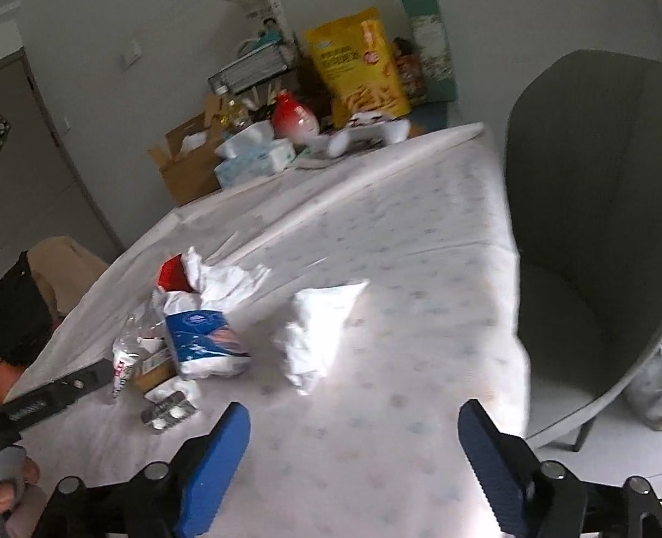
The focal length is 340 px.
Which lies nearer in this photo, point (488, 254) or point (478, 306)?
point (478, 306)

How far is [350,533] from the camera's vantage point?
4.68 inches

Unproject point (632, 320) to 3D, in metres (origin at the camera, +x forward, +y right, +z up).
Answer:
(0.322, 0.419, -0.054)

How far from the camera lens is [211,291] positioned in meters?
0.295

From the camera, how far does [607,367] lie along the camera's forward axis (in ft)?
1.188

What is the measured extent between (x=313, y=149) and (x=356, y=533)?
2.056 ft

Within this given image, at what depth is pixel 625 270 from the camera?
0.360 meters

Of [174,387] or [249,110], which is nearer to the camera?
[174,387]

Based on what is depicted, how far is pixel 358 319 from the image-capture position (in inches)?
9.17

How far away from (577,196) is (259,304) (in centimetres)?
54.3

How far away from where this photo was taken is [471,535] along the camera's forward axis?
0.103 metres

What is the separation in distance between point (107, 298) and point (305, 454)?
1.552 feet

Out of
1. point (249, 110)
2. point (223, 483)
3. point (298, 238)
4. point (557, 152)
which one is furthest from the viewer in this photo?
point (249, 110)

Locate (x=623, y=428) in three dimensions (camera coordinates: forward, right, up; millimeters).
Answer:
(563, 793, -399)

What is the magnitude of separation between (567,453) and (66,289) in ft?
4.320

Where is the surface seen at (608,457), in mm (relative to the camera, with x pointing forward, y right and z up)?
(529, 715, -457)

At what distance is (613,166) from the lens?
1.222 feet

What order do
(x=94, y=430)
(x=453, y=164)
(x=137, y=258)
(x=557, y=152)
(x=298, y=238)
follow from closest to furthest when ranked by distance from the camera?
(x=94, y=430) < (x=298, y=238) < (x=453, y=164) < (x=557, y=152) < (x=137, y=258)

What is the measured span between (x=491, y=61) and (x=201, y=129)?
757 millimetres

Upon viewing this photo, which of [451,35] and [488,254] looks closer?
[488,254]

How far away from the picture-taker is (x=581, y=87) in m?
0.395

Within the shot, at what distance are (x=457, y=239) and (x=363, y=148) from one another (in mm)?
339

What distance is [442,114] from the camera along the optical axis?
661 millimetres
